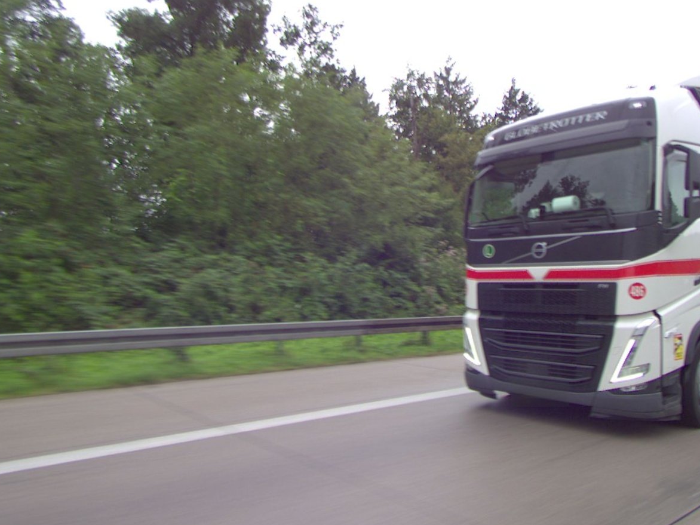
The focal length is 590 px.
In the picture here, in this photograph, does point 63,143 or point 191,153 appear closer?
point 63,143

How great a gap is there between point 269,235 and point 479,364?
1258cm

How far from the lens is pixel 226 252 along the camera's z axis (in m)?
18.7

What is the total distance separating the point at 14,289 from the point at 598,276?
34.0 ft

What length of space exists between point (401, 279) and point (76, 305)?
1012 cm

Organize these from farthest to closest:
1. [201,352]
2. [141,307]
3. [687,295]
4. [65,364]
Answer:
[141,307]
[201,352]
[65,364]
[687,295]

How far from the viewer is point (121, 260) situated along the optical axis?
14798 mm

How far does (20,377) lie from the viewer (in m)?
8.16

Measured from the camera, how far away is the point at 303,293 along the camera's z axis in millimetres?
16122

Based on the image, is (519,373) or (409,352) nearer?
(519,373)

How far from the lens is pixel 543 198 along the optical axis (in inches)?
321

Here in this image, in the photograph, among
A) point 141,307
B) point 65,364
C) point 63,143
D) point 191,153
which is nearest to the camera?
point 65,364

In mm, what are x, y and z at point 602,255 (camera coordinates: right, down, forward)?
(2610, -70, 6148)

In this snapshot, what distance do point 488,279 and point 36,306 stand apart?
356 inches

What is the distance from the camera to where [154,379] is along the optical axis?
8721 mm

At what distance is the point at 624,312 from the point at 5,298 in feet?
37.4

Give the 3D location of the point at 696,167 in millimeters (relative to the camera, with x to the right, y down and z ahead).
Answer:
(3409, -894, 5895)

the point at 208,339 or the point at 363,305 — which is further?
the point at 363,305

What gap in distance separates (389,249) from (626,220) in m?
14.2

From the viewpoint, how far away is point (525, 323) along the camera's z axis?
22.7ft

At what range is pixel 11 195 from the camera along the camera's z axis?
15.3 metres

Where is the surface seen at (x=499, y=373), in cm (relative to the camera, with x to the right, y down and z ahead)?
(181, 130, 714)

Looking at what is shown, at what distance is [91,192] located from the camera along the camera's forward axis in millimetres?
17159
